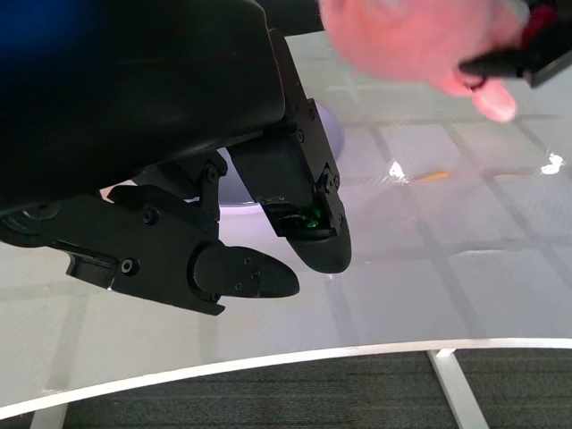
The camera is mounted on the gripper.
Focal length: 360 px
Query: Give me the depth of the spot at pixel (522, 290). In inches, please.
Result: 10in
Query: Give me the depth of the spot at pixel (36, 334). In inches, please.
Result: 9in
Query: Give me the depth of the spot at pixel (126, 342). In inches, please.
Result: 9in
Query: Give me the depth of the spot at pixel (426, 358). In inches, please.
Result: 36in
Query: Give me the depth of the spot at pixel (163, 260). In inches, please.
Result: 4in
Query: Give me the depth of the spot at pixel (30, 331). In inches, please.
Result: 9in
